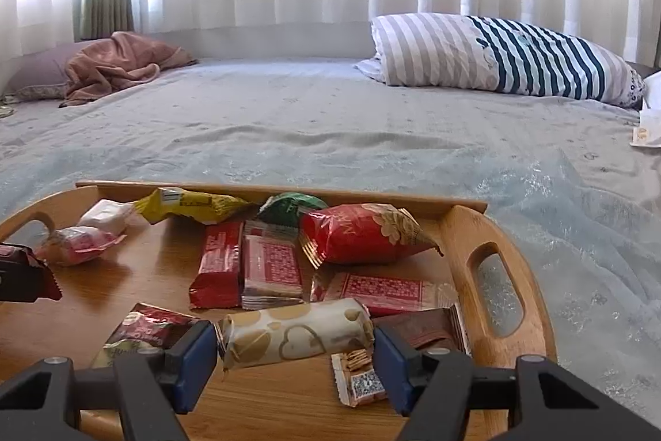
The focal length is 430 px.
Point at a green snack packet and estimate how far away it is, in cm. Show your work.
Position in the image: (285, 208)
Edges: (289, 226), (295, 192)
Span in pixels = sqrt((295 - 289)**2 + (226 - 192)**2) = 35 px
Physical span ~ 2.5 cm
Distance from the camera = focal length * physical span / span in pixels = 430 * 2.5 / 35 = 30.7 cm
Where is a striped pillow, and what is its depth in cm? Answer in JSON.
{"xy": [470, 52], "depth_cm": 100.9}
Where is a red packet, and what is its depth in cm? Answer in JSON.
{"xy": [214, 289], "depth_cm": 24.7}
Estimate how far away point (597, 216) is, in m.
0.310
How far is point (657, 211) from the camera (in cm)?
36.5
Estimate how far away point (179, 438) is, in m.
0.061
